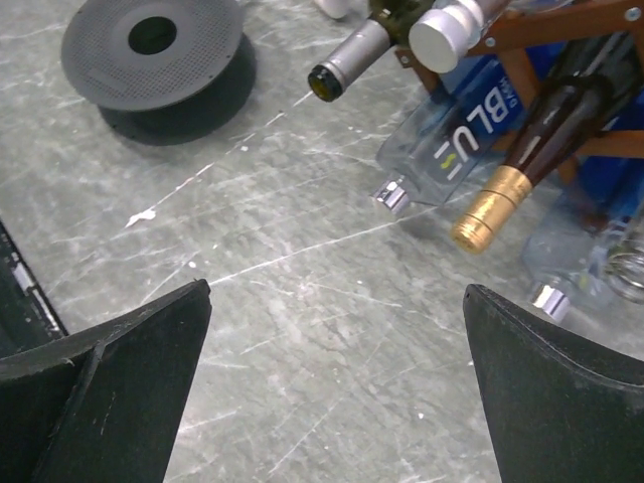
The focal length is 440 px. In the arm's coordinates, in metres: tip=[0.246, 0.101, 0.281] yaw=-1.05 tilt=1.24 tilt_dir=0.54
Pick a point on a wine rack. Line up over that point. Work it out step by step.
Wine rack: pixel (596, 22)
Going straight down, the gripper lands at: (358, 367)
Error right in the image ≈ 0.155 m
Error up in the image ≈ 0.189 m
Image right, in the arm's axes = (cos(yaw), sin(yaw)) = (cos(-1.05), sin(-1.05)) = (0.498, -0.867)
Image up, in the arm's axes = (-sin(yaw), cos(yaw)) = (0.867, 0.498)
Move = error right × image right + error up × image up = 0.155 × (0.498, -0.867) + 0.189 × (0.867, 0.498) = (0.241, -0.040) m
Target = tip + move = (0.246, 0.101) + (0.241, -0.040) = (0.487, 0.061) m
Length of the move = √(0.241² + (-0.040)²) = 0.244 m
Lined up before the move (within 0.02 m)? 0.244 ≥ 0.02, so no
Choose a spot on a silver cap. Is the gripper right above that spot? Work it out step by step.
Silver cap: pixel (548, 299)
Going straight down, the gripper lands at: (358, 367)
Error right in the image ≈ 0.151 m
Error up in the image ≈ 0.044 m
Image right, in the arm's axes = (cos(yaw), sin(yaw)) = (cos(-1.05), sin(-1.05)) = (0.498, -0.867)
Image up, in the arm's axes = (-sin(yaw), cos(yaw)) = (0.867, 0.498)
Move = error right × image right + error up × image up = 0.151 × (0.498, -0.867) + 0.044 × (0.867, 0.498) = (0.113, -0.109) m
Target = tip + move = (0.246, 0.101) + (0.113, -0.109) = (0.359, -0.008) m
Length of the move = √(0.113² + (-0.109)²) = 0.157 m
Lined up (within 0.02 m)? 0.157 ≥ 0.02, so no
